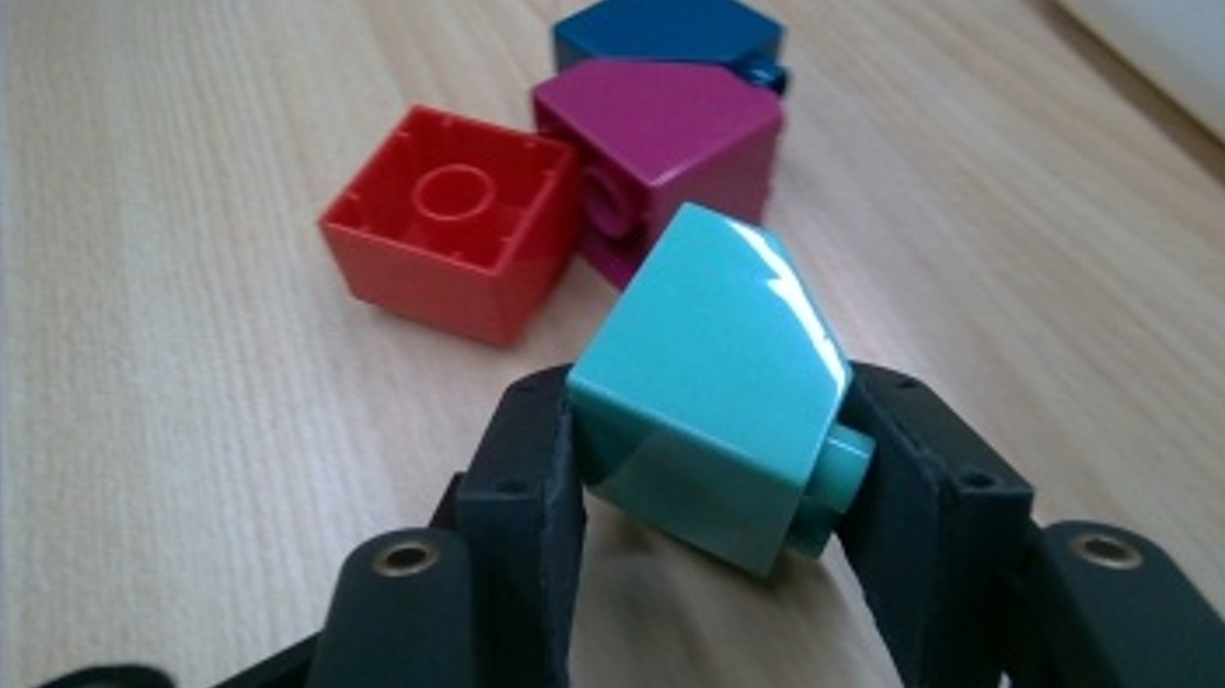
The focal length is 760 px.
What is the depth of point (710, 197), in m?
0.12
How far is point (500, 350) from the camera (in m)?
0.13
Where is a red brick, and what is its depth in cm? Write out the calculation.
Position in the image: (451, 221)
Opposite edges: (347, 185), (565, 258)
Span in pixels = sqrt((565 - 347)^2 + (258 - 185)^2) = 230 px
Actual span ≈ 3.8 cm
Distance = focal length * actual span / span in pixels = 760 * 3.8 / 230 = 12.6 cm
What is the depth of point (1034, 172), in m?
0.16
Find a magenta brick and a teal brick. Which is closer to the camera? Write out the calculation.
Magenta brick: at (668, 144), depth ≈ 11.7 cm
Teal brick: at (703, 378), depth ≈ 7.6 cm
Compare the depths: 7.6 < 11.7
Closer to the camera: teal brick
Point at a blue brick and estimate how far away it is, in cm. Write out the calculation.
Position in the image: (668, 19)
Opposite edges: (576, 12), (780, 35)
Span in pixels = sqrt((780 - 576)^2 + (35 - 12)^2) = 205 px
Actual span ≈ 3.7 cm
Distance = focal length * actual span / span in pixels = 760 * 3.7 / 205 = 13.7 cm
